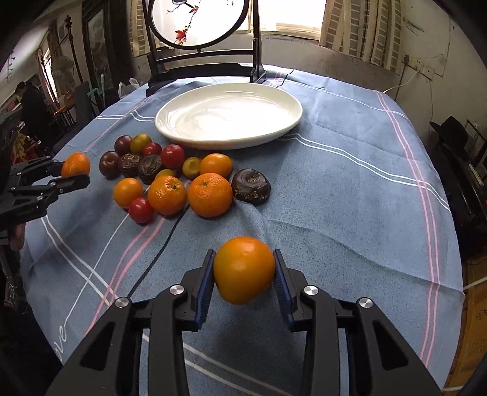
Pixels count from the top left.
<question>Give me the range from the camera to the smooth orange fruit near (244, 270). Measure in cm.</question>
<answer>9.8 cm.</answer>
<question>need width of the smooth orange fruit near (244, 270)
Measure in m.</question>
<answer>0.038 m.</answer>
